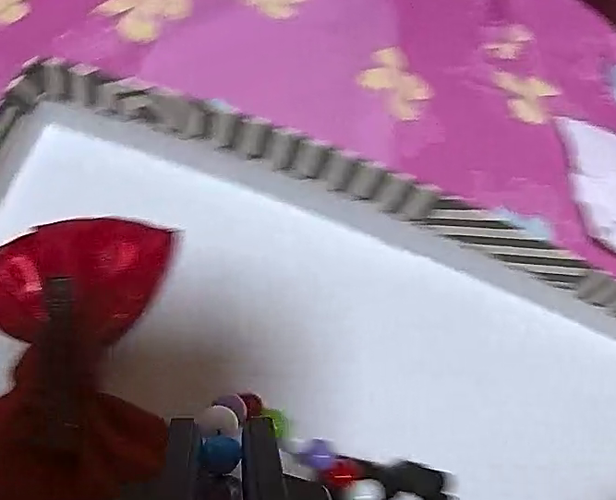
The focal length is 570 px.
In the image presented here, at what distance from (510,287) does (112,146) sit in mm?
164

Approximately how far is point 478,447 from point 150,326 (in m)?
0.12

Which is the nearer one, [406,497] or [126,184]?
[406,497]

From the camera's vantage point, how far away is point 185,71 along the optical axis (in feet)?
0.75

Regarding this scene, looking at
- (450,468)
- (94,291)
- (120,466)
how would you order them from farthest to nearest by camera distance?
(450,468) → (94,291) → (120,466)

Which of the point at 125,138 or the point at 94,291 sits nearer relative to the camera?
the point at 94,291

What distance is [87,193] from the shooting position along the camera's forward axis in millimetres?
189

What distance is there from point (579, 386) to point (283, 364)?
0.13m

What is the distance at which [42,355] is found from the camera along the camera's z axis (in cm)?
14.5

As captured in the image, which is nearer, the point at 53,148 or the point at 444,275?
the point at 53,148

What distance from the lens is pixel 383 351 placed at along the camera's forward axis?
7.71 inches

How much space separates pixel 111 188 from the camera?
0.19 metres

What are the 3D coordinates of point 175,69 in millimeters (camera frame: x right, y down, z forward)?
(-54, -77, 227)

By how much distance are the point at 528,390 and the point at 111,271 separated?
0.529 ft

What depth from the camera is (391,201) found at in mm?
198

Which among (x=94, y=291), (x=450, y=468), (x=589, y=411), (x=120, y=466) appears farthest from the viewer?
(x=589, y=411)

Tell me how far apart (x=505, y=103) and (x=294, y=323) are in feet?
0.60

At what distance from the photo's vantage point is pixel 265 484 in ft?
0.31

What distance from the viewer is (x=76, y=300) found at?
0.16 meters

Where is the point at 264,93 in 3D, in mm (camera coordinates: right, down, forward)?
(-17, -67, 237)

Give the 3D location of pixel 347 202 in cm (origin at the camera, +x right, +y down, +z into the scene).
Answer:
(1.4, -1.7, 20.2)

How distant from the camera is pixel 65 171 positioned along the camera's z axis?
0.623 ft

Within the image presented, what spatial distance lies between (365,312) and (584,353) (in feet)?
0.35
